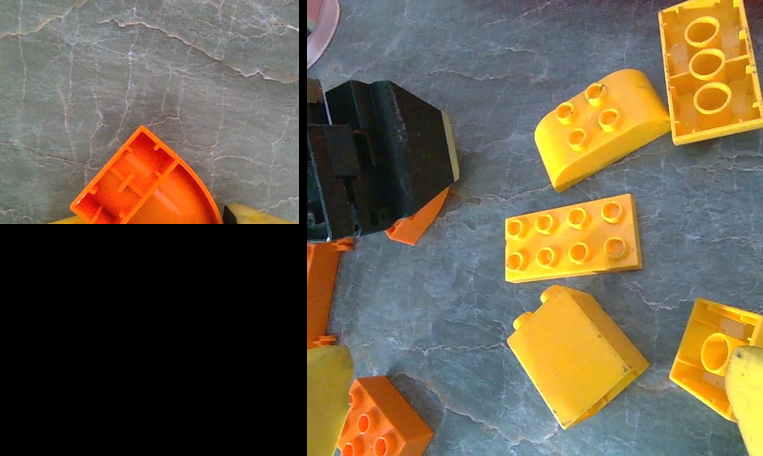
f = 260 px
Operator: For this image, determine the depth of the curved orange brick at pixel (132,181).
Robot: Close to 78 millimetres.
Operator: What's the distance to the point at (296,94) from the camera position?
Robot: It's 98 millimetres away.
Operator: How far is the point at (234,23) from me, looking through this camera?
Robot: Approximately 98 millimetres.
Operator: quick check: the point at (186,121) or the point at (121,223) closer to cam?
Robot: The point at (121,223) is closer to the camera.
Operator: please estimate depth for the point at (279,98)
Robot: That's 97 millimetres.
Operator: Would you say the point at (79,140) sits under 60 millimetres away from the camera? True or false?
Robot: False.
